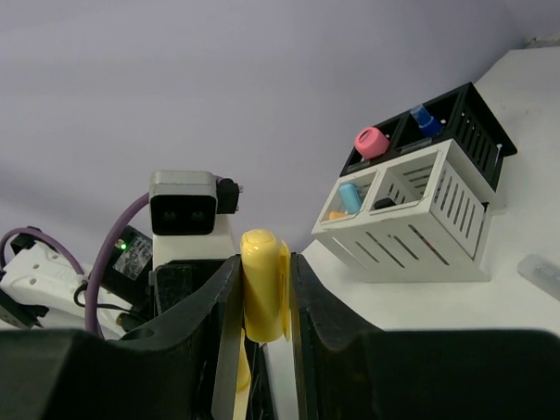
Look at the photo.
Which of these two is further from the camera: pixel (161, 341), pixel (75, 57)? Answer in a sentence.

Seen from the camera, of pixel (161, 341) and pixel (75, 57) the further one is pixel (75, 57).

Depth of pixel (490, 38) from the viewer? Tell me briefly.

The picture puts pixel (490, 38) at a depth of 70.4 centimeters.

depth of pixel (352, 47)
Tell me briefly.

Along the camera's viewing axis, pixel (352, 47) is 67.4 centimeters out.

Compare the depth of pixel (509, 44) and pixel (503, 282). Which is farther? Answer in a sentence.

Comparing pixel (503, 282) and pixel (509, 44), the more distant object is pixel (509, 44).

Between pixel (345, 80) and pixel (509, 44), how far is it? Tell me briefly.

The estimated distance from pixel (345, 80) to pixel (509, 44) is 33.6 centimeters.

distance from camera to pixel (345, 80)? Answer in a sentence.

From the viewpoint of this photo, pixel (345, 80) is 69.2 centimeters away.

